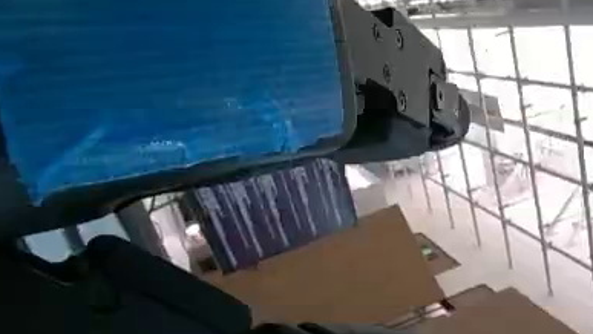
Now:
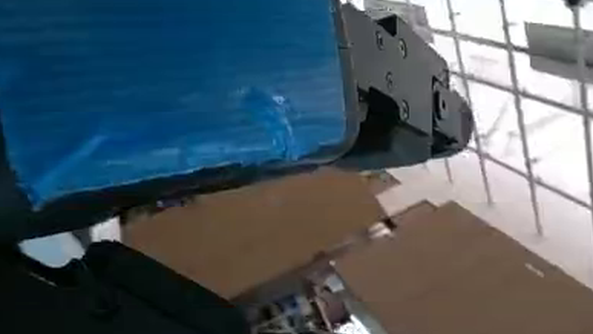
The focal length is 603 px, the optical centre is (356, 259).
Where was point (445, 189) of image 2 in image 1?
[504, 275]
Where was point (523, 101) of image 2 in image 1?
[591, 195]
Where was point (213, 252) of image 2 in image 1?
[271, 315]
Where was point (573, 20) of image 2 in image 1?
out of view
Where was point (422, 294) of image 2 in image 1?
out of view
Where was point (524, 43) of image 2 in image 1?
out of view
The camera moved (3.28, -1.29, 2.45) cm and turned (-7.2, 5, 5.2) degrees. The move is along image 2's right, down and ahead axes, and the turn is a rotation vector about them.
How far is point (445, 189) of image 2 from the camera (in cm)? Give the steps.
Match in image 1: (504, 275)
Lens distortion: small
With the camera's turn undone = (504, 275) rotated by (7.2, -5, -5.2) degrees = (447, 188)
Parallax in x = 447 - 445 = 2 px, too small to triangulate
Depth ~ 408.8 cm
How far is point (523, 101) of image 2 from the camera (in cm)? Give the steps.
Match in image 1: (591, 195)
Lens distortion: small
With the camera's turn undone = (591, 195) rotated by (7.2, -5, -5.2) degrees = (527, 101)
Parallax in x = 527 - 523 = 4 px, too small to triangulate
Depth ~ 378.1 cm
